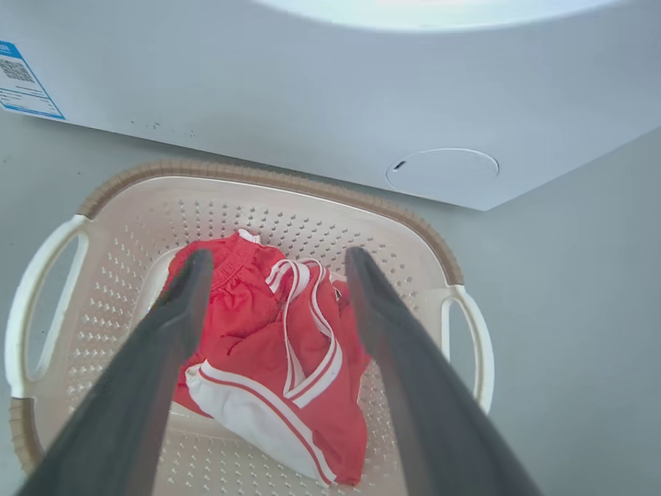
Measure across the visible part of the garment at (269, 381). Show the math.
Physical size: about 18.4 cm
Edges: (269, 246), (269, 454)
Size in pixels = 454 - 246 = 208 px
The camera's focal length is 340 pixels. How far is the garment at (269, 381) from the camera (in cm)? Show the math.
Distance from the camera = focal length * physical size / size in pixels = 340 * 18.4 / 208 = 30.1 cm
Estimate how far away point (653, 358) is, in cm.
46.2
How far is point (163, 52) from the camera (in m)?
0.266
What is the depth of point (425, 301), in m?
0.299
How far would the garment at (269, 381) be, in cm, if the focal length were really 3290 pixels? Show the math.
Distance from the camera = focal length * physical size / size in pixels = 3290 * 18.4 / 208 = 291.0 cm
